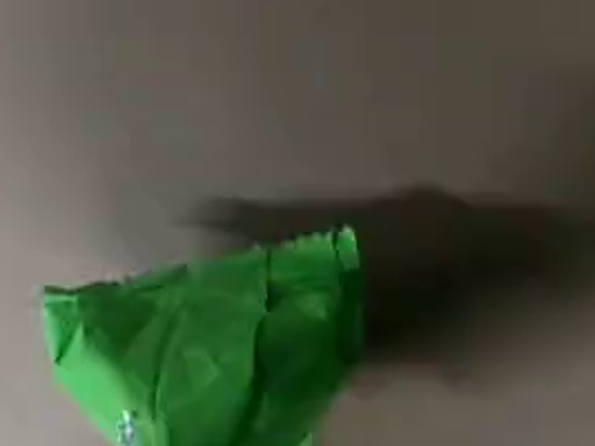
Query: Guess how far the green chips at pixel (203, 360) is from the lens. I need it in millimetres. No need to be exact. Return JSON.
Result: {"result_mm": 127}
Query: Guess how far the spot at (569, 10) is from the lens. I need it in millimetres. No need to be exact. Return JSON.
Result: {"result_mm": 150}
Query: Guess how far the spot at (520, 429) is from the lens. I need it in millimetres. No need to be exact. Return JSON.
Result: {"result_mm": 159}
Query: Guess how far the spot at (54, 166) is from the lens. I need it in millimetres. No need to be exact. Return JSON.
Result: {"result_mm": 190}
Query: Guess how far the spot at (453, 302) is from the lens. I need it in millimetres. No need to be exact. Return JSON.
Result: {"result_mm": 161}
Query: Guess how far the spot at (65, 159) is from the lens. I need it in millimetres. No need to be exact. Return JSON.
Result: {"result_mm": 189}
